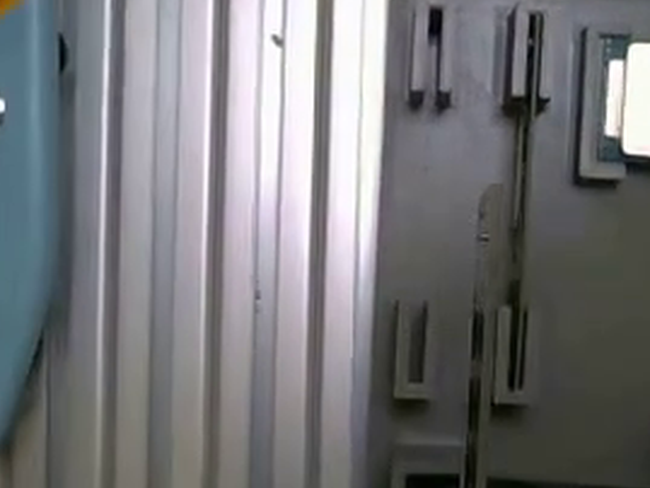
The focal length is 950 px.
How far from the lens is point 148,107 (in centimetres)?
38.1

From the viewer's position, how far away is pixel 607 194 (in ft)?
1.182

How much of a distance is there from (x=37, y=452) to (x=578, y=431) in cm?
21.1

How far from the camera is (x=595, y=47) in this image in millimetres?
353

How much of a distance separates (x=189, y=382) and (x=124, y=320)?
0.035 meters

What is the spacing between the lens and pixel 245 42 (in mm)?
381

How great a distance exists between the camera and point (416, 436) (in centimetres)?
35.7

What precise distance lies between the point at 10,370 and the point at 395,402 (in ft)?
0.456

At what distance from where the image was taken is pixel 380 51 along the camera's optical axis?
14.86 inches

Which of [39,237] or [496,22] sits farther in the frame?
[496,22]

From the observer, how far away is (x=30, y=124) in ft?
1.119

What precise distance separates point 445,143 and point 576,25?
6.7cm

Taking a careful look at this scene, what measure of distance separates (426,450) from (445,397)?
22mm

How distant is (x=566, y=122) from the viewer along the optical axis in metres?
0.363

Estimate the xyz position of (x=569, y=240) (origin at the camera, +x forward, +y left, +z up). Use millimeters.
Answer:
(360, -94, 1)

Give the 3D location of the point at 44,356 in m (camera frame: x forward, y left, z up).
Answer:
(0.376, 0.109, -0.044)

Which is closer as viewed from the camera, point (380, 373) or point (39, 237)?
point (39, 237)

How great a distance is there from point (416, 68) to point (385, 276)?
0.256 feet

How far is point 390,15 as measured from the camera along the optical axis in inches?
14.67

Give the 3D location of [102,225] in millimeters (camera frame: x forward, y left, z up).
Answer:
(378, 86, 6)
